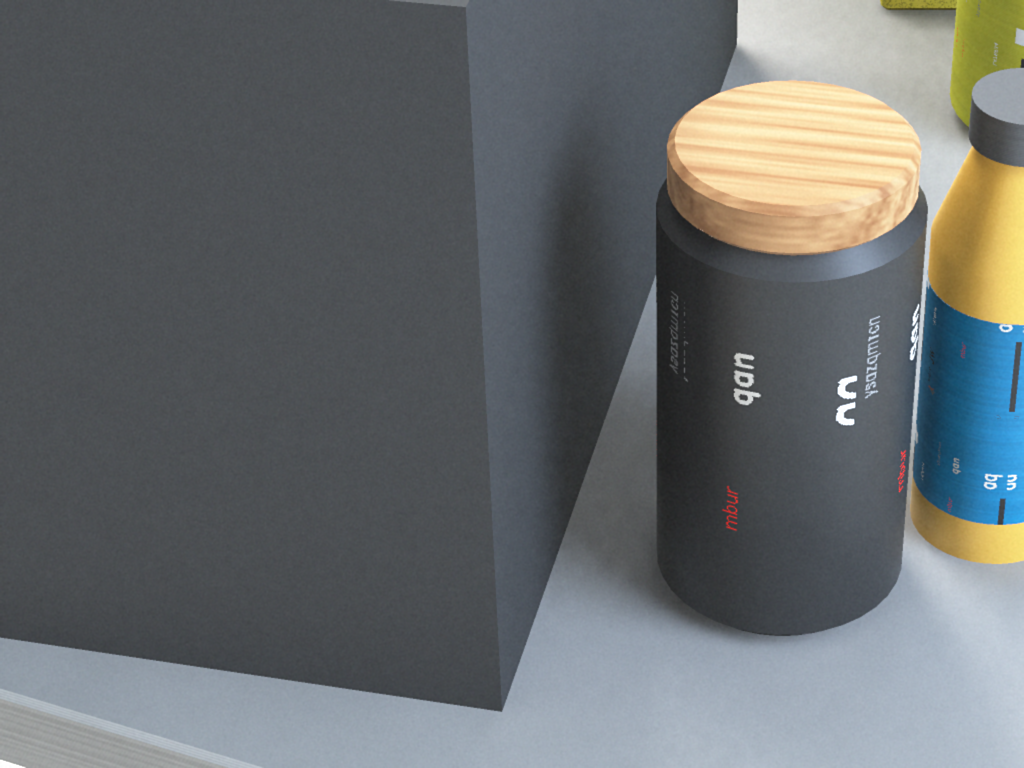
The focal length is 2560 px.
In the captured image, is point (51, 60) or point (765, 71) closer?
point (51, 60)

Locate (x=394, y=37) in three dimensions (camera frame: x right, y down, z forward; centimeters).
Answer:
(-2.7, -7.9, 58.8)

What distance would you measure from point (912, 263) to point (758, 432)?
6.1 centimetres

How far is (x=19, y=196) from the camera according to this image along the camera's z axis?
64.2cm

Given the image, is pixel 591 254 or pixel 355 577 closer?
pixel 355 577

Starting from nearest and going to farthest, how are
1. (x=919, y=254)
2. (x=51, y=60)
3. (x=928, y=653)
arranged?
(x=51, y=60) → (x=919, y=254) → (x=928, y=653)

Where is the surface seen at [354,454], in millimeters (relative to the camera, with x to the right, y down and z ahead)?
(-41, 18, 667)

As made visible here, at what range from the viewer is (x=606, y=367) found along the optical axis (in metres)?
0.806

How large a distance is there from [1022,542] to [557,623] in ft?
0.454

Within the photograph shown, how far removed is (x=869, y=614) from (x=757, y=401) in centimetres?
9.5

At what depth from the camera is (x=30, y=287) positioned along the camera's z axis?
65.9 cm

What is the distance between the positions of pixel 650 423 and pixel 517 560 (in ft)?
0.391

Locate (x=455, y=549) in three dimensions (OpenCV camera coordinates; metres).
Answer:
(-0.015, 0.044, 0.678)

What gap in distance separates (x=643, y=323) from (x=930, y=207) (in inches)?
4.84

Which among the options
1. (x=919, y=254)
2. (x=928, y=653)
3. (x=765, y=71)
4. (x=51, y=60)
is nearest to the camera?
(x=51, y=60)

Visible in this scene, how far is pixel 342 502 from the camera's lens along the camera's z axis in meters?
0.678

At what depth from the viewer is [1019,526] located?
2.443ft

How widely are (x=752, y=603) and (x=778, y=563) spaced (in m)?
0.017

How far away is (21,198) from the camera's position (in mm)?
643

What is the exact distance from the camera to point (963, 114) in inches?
36.93

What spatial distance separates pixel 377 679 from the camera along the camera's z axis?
71.5 centimetres

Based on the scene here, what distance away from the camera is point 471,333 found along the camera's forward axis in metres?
0.634
